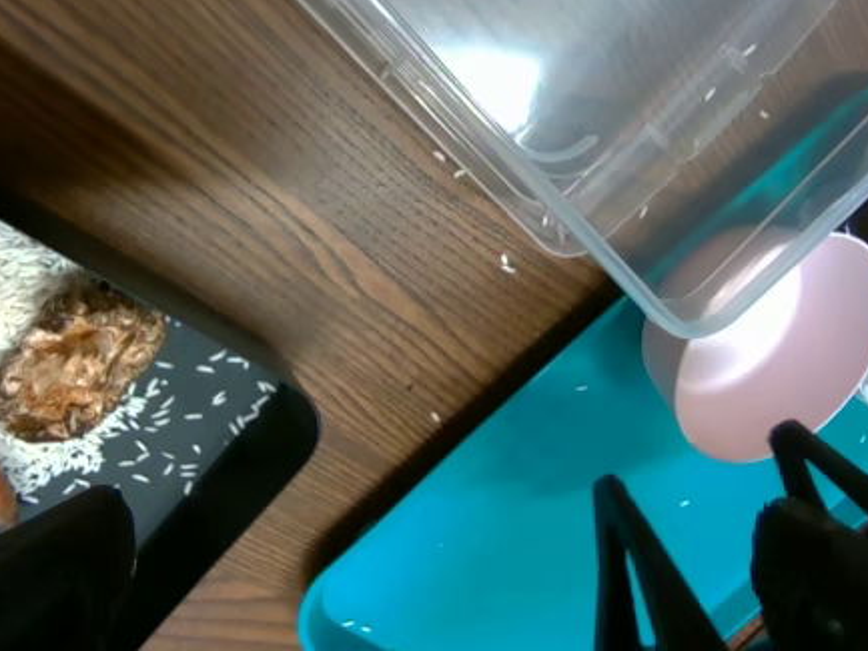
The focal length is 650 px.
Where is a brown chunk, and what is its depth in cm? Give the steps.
Location: (85, 353)
Edge pixels: (20, 436), (125, 297)
Apparent size = sqrt((125 - 20)^2 + (436 - 297)^2) = 174 px
True size ≈ 6.3 cm
Distance from the camera = focal length * true size / apparent size = 650 * 6.3 / 174 = 23.5 cm
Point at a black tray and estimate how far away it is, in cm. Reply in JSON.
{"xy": [191, 527], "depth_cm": 27.5}
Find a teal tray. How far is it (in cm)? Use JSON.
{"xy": [468, 573], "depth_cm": 36.0}
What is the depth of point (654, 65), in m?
0.270
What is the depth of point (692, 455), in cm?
38.0
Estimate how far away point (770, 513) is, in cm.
9.2
